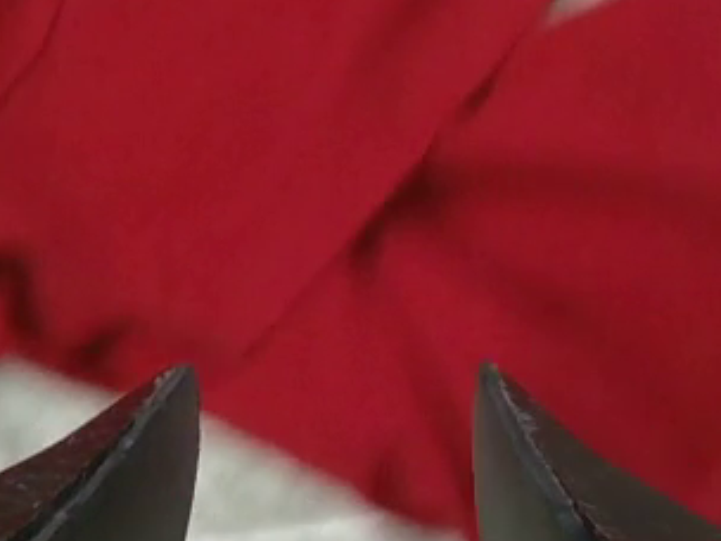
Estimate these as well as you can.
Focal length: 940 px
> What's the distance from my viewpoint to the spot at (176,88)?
28.2 centimeters, roughly.
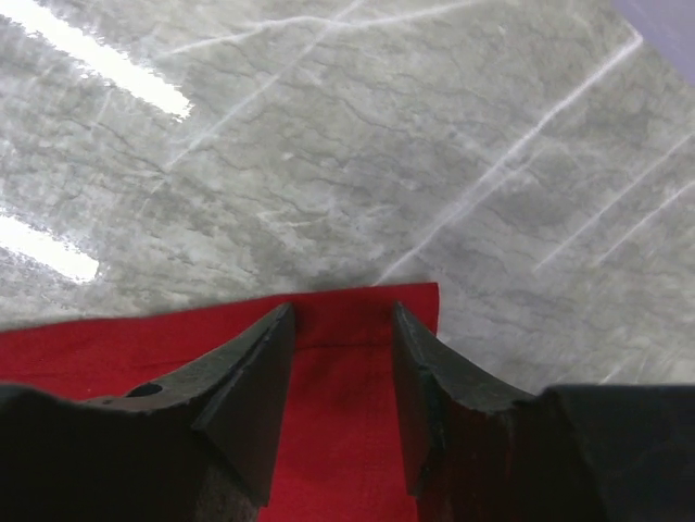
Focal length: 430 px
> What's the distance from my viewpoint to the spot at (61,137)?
12.4 centimeters, roughly.
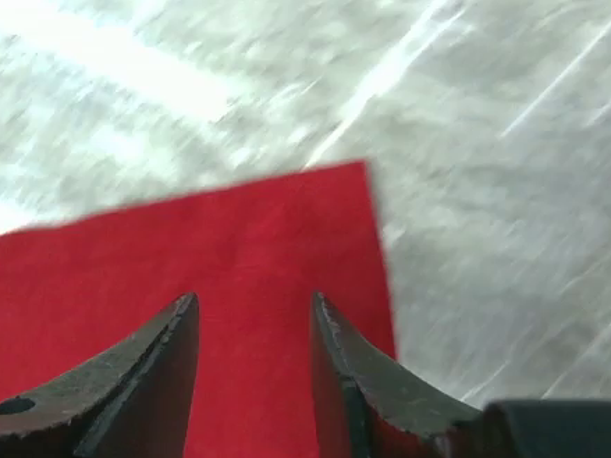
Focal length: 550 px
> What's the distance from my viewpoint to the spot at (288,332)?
19.4 centimeters, roughly.
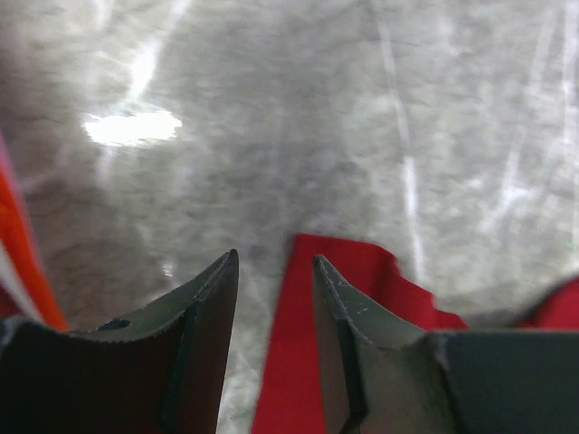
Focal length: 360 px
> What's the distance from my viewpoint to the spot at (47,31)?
13.0 centimeters, roughly.
